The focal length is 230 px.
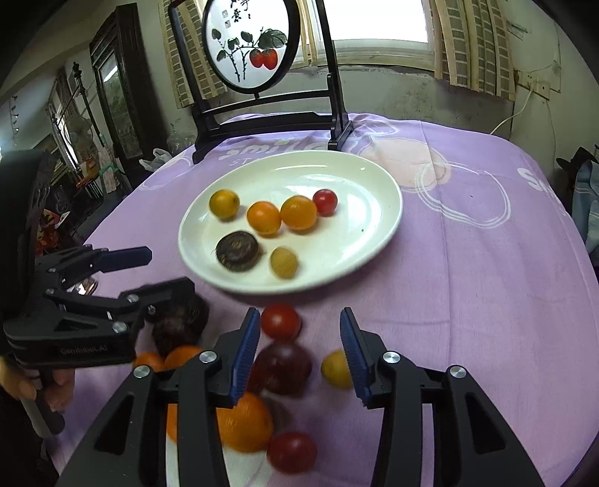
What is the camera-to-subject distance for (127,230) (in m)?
0.338

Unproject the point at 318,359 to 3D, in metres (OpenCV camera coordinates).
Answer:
(0.013, 0.078, 0.160)

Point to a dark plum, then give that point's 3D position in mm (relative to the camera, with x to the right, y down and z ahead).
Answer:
(283, 367), at (-11, 69, 129)

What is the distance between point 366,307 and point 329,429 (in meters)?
0.101

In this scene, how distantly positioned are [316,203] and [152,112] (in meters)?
1.604

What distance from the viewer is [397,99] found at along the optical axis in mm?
760

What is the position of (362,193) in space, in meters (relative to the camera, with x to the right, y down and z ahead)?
(0.076, -0.076, 0.271)

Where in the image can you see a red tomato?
(281, 321)

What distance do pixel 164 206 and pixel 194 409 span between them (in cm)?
40.1

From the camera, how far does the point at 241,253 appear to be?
0.209 m

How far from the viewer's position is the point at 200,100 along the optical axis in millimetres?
434

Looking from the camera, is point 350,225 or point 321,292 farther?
point 350,225

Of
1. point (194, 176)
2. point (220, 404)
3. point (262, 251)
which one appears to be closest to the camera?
point (220, 404)

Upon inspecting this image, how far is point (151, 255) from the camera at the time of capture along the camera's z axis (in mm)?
187

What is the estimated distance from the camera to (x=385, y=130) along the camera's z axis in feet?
1.324

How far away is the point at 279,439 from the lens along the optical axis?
106mm

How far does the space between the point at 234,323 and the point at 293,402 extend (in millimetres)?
86

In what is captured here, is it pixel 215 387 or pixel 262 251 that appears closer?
pixel 215 387

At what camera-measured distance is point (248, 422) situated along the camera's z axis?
0.344ft

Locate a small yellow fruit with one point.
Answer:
[334, 368]
